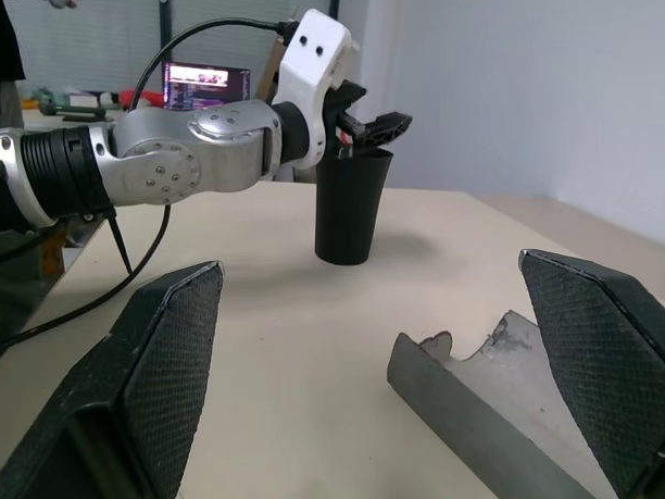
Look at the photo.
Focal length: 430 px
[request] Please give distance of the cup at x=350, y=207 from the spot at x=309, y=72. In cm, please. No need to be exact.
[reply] 14 cm
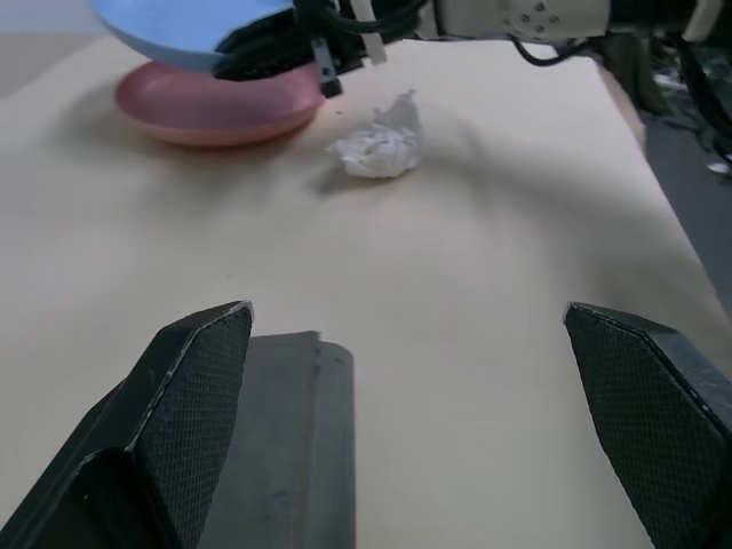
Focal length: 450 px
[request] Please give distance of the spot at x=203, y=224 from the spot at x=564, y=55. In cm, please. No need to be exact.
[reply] 29 cm
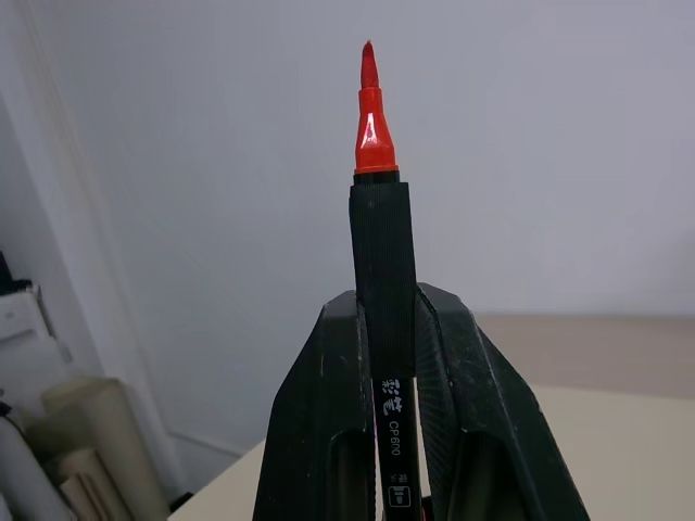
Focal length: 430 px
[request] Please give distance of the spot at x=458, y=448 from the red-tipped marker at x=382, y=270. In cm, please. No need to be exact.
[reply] 4 cm
